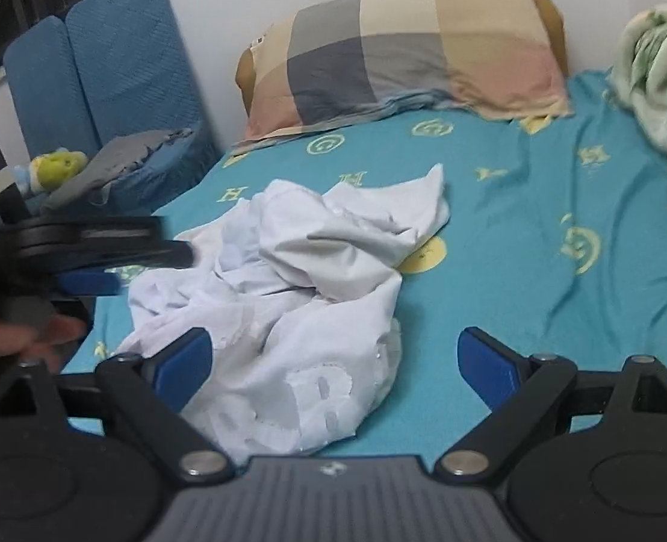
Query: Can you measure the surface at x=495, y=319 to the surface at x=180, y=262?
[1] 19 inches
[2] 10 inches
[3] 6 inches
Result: [2]
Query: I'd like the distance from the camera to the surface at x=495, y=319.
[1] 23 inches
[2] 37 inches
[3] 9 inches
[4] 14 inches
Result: [4]
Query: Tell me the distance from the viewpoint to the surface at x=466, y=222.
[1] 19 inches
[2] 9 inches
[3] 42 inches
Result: [1]
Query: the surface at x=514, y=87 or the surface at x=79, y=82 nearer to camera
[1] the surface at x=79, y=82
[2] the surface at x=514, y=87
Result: [2]
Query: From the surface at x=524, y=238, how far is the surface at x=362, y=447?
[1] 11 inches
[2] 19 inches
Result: [1]
